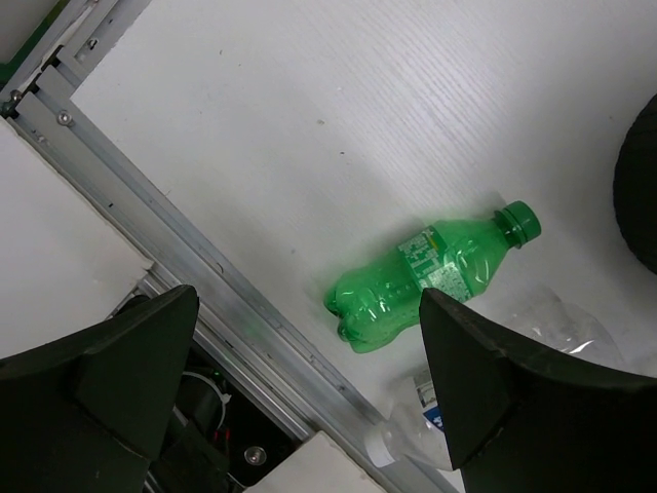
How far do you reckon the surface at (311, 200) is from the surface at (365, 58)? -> 0.114 meters
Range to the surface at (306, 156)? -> 0.315 meters
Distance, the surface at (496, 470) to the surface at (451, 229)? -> 0.209 meters
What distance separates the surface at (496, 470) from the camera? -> 0.085 meters
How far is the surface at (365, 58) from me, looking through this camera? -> 0.298 meters
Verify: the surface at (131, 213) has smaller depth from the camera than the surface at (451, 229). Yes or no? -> no
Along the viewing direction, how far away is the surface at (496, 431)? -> 0.085 meters
